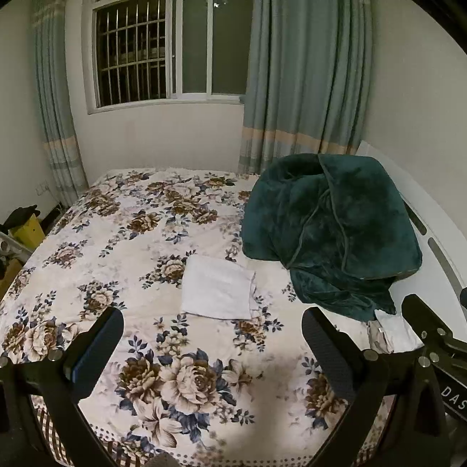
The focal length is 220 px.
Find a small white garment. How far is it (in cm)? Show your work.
Position in the image: (217, 288)
Opposite edges: (181, 282), (252, 295)
Span in pixels = √((252 - 181)² + (295 - 282)²) = 72 px
Actual span ≈ 26.1 cm
Depth = focal length × actual span / span in pixels = 220 × 26.1 / 72 = 79.8 cm
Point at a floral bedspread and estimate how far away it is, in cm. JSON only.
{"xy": [145, 230], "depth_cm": 98.8}
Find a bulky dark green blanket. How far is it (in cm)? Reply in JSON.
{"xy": [328, 230], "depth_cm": 83.5}
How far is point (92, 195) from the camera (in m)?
1.240
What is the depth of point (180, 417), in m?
0.455
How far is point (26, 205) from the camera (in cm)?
150.4
